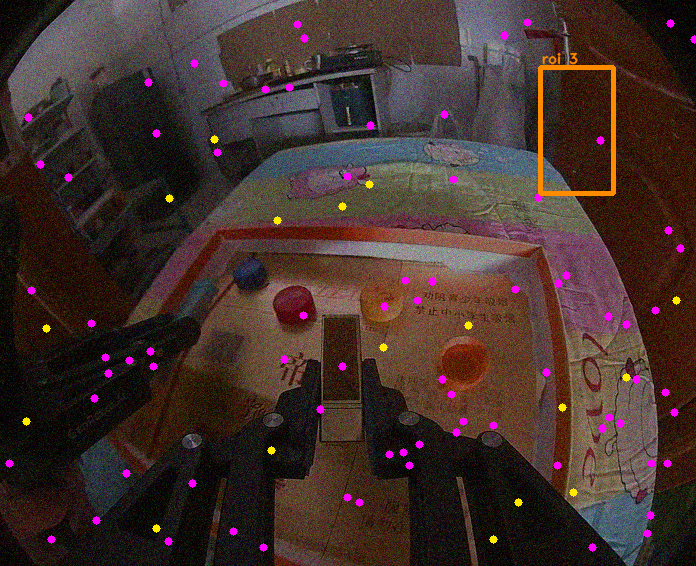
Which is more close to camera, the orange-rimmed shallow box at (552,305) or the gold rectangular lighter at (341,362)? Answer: the gold rectangular lighter
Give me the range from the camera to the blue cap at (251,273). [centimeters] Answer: 22.4 centimeters
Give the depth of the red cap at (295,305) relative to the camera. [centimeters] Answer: 18.8 centimeters
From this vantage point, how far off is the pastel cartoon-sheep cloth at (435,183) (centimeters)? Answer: 29.4 centimeters
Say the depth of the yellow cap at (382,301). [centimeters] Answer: 17.8 centimeters
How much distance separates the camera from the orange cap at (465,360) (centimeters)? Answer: 14.1 centimeters
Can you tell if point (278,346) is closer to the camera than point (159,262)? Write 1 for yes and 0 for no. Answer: 1
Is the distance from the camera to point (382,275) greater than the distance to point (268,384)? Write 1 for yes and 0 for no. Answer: 1
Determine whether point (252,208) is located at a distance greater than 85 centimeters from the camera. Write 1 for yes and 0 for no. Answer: 0
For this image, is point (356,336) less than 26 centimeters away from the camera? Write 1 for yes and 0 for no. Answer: 1
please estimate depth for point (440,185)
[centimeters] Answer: 29.0 centimeters
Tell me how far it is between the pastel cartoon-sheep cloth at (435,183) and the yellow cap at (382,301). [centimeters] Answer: 20.3 centimeters
